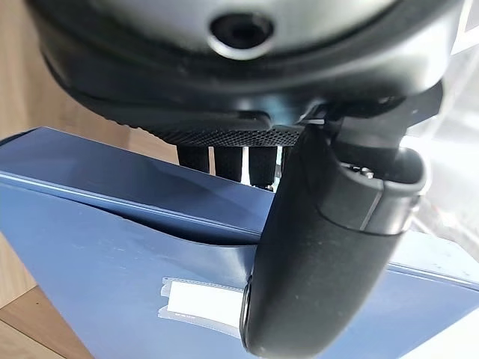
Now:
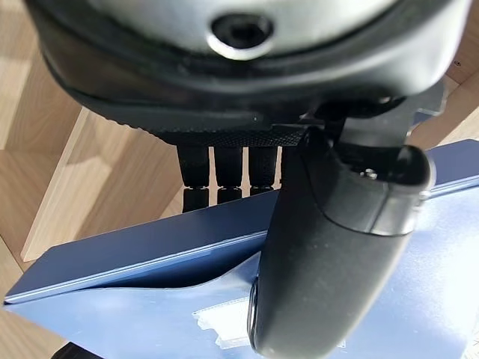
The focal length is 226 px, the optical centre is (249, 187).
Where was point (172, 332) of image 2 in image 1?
[77, 308]
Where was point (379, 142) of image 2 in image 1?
on the gripper
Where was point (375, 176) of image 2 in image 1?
on the gripper
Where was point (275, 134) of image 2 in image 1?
on the gripper
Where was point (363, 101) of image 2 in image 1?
on the gripper
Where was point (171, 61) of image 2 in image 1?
on the gripper
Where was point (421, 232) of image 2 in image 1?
hidden
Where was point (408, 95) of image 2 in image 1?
on the gripper
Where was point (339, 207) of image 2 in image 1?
on the gripper
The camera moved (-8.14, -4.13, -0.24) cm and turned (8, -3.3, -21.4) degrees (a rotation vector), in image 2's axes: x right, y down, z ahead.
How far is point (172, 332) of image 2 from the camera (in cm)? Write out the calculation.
Same point in image 1: (77, 308)
Lens distortion: small
Corrected for the turn = (77, 308) rotated by (-8, 3.3, 21.4) degrees = (48, 271)
Shift in x = 48 - 172 = -124 px
Pixels from centre = 48 - 249 = -201 px
Depth = (focal length · move right - pixels from centre · move ahead) / shift = (226 · (-8.14) - (-201) · (-0.24)) / (-124) = (-1839.64 - 48.24) / (-124) = -1887.88 / (-124) = 15.2 cm
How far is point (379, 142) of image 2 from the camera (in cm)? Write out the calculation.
Same point in image 1: it moves with the camera, so can't triangulate
Estimated depth ≈ 5.7 cm
